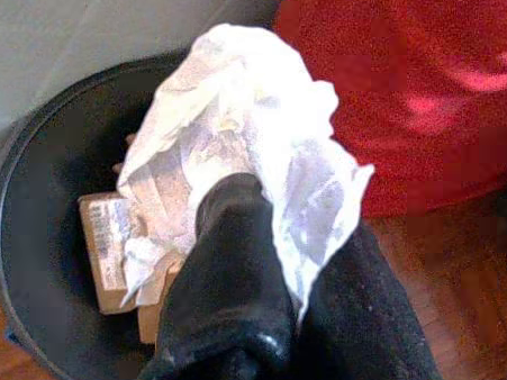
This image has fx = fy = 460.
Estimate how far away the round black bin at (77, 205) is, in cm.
35.1
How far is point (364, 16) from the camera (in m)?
0.24
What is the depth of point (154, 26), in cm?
31.8
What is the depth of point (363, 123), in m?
0.33
